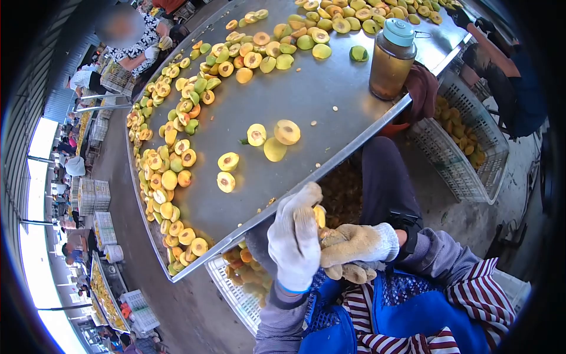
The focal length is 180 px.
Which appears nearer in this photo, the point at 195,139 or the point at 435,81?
the point at 435,81

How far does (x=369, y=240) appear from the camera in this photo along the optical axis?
7.96 inches

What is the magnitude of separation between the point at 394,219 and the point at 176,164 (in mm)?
675

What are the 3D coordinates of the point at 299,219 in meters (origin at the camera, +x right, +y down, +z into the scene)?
(0.023, 0.049, 0.201)

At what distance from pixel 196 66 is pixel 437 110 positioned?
4.095ft

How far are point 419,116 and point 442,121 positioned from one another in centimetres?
42.6

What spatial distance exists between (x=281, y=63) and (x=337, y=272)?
0.597m

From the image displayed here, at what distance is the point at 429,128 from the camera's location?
1.722 feet

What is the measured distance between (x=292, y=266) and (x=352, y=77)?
0.528 m

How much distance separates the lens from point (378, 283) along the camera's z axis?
20.1 cm

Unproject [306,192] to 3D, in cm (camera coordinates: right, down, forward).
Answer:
(3.5, 2.1, 22.5)

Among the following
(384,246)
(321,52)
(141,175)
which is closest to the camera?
(384,246)

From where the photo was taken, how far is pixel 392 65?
0.262 metres

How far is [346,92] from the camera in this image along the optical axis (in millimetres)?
459

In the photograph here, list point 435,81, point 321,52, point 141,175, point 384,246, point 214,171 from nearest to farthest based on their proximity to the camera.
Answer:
point 384,246
point 435,81
point 321,52
point 214,171
point 141,175

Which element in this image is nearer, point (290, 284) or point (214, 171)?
point (290, 284)

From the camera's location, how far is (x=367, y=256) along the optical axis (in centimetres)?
19.5

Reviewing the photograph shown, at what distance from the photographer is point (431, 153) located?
0.635 metres

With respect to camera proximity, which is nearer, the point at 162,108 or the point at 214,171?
the point at 214,171

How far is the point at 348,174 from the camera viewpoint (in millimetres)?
773

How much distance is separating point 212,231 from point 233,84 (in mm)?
539

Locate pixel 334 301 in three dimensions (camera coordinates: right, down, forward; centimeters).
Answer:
(9.9, 22.4, 25.4)

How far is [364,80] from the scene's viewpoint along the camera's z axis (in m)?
0.444
